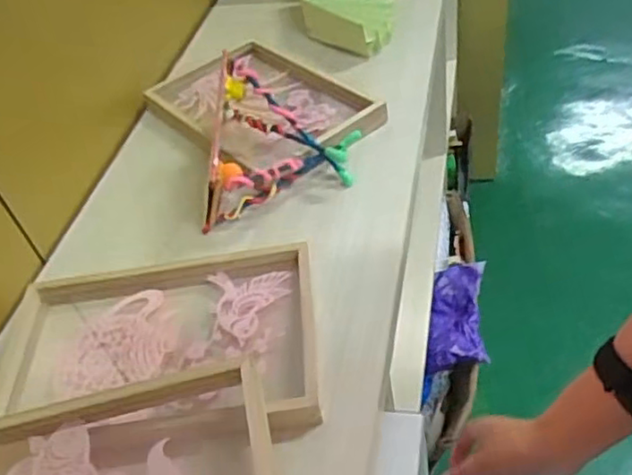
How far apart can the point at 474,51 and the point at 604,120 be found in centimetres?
46.2

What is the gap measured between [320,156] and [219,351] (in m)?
0.269

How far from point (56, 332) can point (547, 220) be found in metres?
1.363

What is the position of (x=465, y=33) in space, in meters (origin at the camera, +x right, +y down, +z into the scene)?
(0.434, -0.582, 1.880)

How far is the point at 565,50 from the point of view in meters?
2.211

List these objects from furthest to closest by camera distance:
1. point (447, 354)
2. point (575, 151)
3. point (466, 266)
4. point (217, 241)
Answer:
point (575, 151) > point (466, 266) > point (447, 354) > point (217, 241)

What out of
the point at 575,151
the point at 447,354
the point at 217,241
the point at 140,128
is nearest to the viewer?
the point at 217,241

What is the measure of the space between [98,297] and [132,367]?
0.394 ft

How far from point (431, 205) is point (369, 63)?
44.3 cm

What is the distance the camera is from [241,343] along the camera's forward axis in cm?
59.6

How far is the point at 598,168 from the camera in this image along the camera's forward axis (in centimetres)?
184.0

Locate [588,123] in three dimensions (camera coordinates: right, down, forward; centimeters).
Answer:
(85.0, -35.2, 198.6)

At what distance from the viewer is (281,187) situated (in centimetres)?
75.9

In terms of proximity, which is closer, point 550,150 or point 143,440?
point 143,440

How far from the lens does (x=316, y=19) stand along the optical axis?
0.977m

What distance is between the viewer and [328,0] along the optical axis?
973 mm

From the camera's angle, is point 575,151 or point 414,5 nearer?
point 414,5

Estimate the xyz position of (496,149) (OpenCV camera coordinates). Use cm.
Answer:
(55.9, -26.9, 197.9)

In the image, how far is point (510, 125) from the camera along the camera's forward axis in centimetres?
198.6

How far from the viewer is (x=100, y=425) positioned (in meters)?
0.529

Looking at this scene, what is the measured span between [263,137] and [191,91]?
0.173 meters

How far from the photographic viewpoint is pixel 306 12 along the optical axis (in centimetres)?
99.1

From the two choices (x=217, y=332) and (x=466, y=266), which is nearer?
(x=217, y=332)
